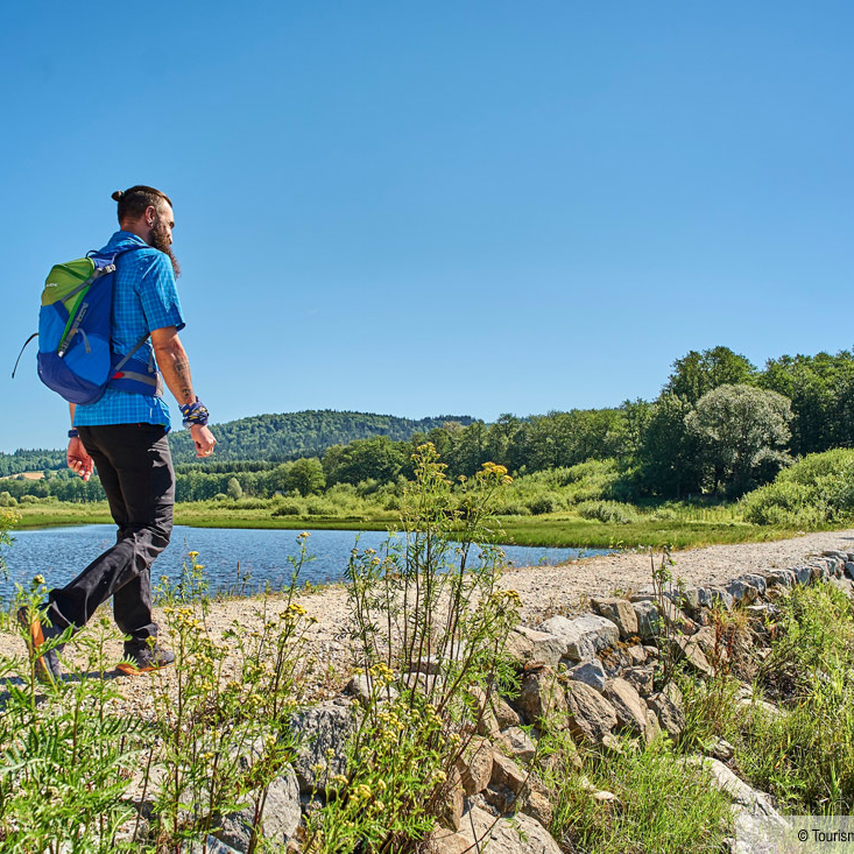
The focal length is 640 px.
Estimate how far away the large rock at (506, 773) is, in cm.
329.3
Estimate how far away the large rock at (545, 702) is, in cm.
385.2
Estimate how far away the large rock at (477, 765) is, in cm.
310.0
